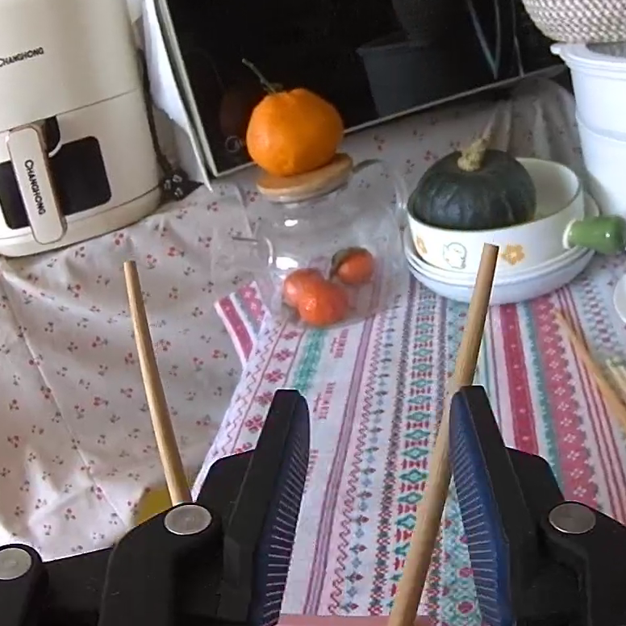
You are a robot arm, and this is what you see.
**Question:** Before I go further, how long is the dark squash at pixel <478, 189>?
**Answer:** 3.9 inches

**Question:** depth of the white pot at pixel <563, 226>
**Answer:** 17.8 inches

